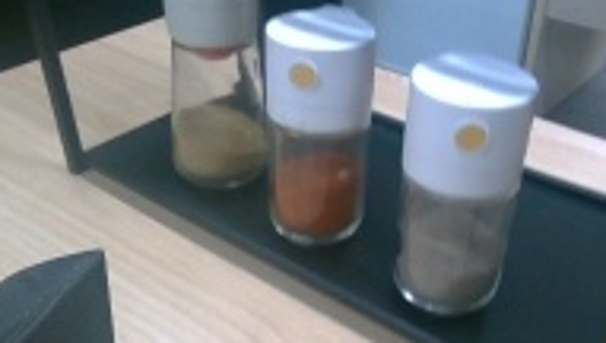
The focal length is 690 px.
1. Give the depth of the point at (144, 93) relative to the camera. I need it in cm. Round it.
Depth: 66 cm.
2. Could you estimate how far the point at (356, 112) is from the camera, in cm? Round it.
Maybe 39 cm.
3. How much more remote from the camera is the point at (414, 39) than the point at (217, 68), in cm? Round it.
Close to 155 cm.
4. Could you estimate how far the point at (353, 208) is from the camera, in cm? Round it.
Estimated at 43 cm.
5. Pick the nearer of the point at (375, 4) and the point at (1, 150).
It looks like the point at (1, 150) is nearer.
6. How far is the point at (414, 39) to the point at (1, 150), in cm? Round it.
About 159 cm apart.
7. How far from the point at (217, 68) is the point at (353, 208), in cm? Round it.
My estimate is 12 cm.
